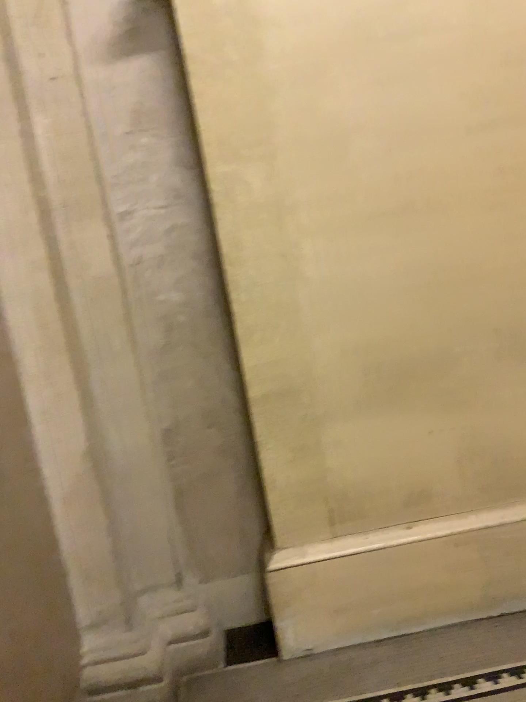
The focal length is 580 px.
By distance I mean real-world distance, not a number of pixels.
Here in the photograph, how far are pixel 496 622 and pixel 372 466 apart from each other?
29.3 inches

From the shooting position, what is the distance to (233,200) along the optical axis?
204 centimetres

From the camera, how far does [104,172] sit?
2227 millimetres

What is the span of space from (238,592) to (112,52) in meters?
2.19

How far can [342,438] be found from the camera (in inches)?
85.3

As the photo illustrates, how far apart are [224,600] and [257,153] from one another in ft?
5.85

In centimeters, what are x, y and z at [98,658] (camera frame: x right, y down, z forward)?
(-56, 107, 199)

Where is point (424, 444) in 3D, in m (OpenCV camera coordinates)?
(0.61, 0.38, 2.19)

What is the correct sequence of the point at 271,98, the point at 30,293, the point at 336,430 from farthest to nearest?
the point at 336,430, the point at 271,98, the point at 30,293

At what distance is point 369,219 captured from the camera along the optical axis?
2094 millimetres

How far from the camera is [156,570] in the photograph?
7.53 feet

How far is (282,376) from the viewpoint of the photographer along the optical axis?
2117mm

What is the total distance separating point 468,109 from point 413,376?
0.97 meters

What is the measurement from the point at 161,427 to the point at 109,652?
809 mm

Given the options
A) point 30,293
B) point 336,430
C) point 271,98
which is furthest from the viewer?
point 336,430

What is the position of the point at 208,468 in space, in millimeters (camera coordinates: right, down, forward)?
(-218, 512, 2379)

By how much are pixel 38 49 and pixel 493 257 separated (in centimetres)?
179

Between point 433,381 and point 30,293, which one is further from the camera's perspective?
point 433,381

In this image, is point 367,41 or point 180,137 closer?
point 367,41

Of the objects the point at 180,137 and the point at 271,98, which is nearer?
the point at 271,98

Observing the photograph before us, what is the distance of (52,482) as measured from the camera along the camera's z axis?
196 cm

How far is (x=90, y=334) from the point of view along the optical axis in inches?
83.6

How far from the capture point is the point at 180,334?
2.32m
